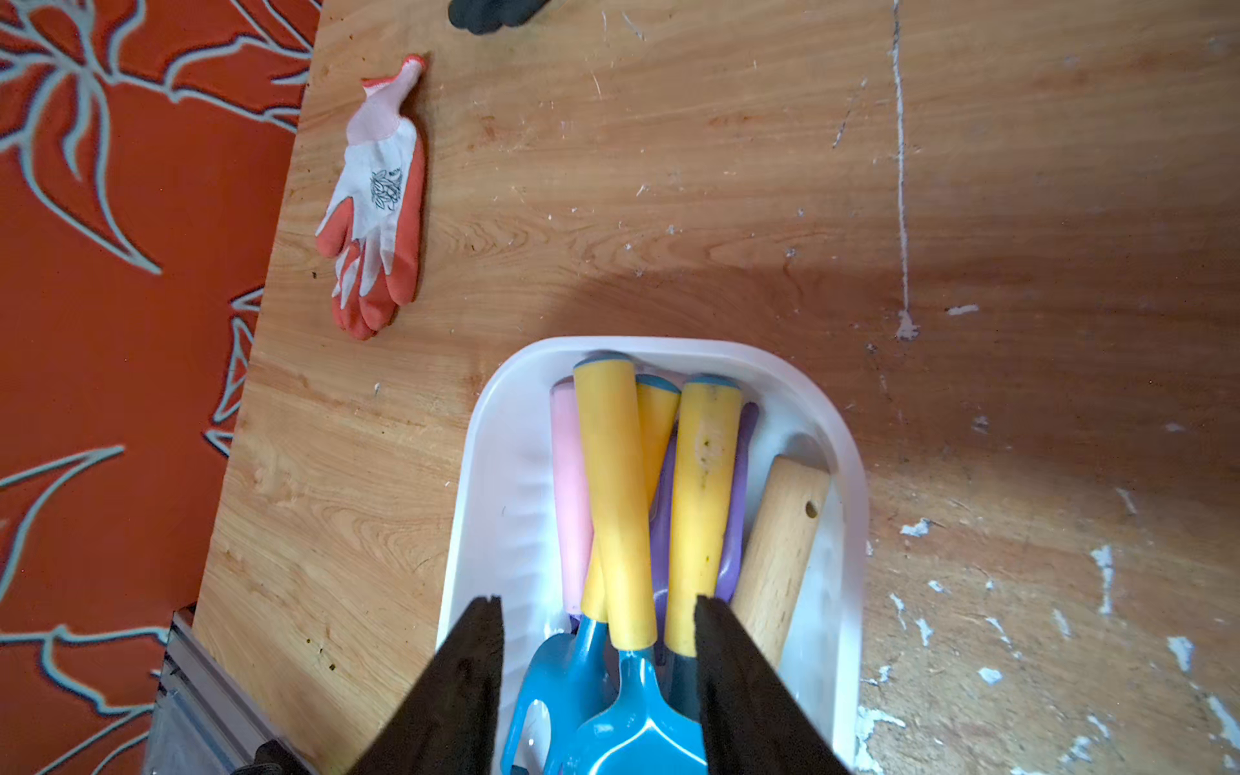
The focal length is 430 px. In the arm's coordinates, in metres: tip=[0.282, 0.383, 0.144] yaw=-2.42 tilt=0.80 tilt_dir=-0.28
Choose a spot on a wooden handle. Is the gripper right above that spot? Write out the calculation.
Wooden handle: at (779, 551)
Going straight down, the gripper lands at: (718, 554)
Gap right in the picture ≈ 0.021 m
Gap up in the picture ≈ 0.001 m
Picture right, in the arm's axes = (cos(yaw), sin(yaw)) = (cos(-2.42), sin(-2.42)) = (-0.751, -0.661)
Picture up, in the arm's axes = (-sin(yaw), cos(yaw)) = (0.661, -0.751)
Move = gap right * picture right + gap up * picture up = 0.021 * (-0.751, -0.661) + 0.001 * (0.661, -0.751) = (-0.015, -0.015) m
Goal = tip + move = (0.282, 0.383) + (-0.015, -0.015) = (0.267, 0.368) m
Length of the move = sqrt((-0.015)^2 + (-0.015)^2) = 0.021 m
Lined up (within 0.02 m)? 0.021 >= 0.02, so no
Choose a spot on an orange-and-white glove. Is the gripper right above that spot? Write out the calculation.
Orange-and-white glove: at (380, 202)
Going straight down, the gripper lands at: (718, 554)
Gap right in the picture ≈ -0.269 m
Gap up in the picture ≈ 0.224 m
Picture right, in the arm's axes = (cos(yaw), sin(yaw)) = (cos(-2.42), sin(-2.42)) = (-0.751, -0.661)
Picture up, in the arm's axes = (-sin(yaw), cos(yaw)) = (0.661, -0.751)
Move = gap right * picture right + gap up * picture up = -0.269 * (-0.751, -0.661) + 0.224 * (0.661, -0.751) = (0.350, 0.010) m
Goal = tip + move = (0.282, 0.383) + (0.350, 0.010) = (0.632, 0.393) m
Length of the move = sqrt(0.350^2 + 0.010^2) = 0.350 m
Lined up (within 0.02 m)? 0.350 >= 0.02, so no
